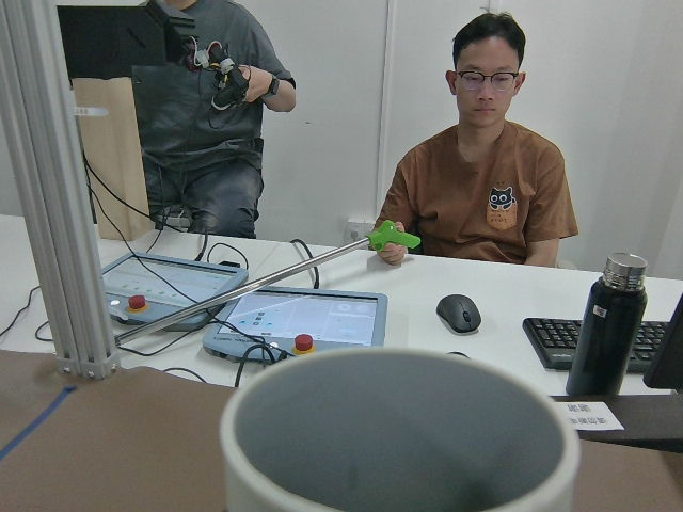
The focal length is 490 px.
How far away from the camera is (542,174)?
1.300 metres

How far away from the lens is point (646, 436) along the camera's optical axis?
57.2 cm

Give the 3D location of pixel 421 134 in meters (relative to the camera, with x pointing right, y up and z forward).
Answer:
(0.368, 0.563, 2.323)

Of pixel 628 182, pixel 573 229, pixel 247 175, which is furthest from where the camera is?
pixel 628 182

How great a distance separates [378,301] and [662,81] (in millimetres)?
1883

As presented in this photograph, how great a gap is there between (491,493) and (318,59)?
2.335 metres

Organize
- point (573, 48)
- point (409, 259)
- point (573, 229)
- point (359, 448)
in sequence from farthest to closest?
point (573, 48)
point (573, 229)
point (409, 259)
point (359, 448)

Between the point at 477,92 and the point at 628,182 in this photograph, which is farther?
the point at 628,182

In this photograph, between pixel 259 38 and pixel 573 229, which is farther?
pixel 259 38

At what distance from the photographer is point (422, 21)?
2.131 meters

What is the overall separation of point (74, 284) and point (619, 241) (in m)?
2.439

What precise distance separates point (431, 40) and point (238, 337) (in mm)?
1804

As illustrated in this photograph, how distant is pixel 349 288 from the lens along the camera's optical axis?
1.053 m

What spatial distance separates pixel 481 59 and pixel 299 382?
122.9cm

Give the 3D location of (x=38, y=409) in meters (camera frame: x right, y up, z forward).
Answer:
(-0.340, -0.173, 0.551)

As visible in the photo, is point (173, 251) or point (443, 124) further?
point (443, 124)

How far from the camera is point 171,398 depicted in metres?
0.572

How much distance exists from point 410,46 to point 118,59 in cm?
143.4

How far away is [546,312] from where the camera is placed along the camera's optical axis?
38.57 inches

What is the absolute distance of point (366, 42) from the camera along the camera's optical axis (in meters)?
2.200

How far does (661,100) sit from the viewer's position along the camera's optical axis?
6.850ft

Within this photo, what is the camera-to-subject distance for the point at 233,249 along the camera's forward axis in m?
1.221

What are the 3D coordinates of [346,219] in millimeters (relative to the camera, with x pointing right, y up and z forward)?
(18, 182, 2551)
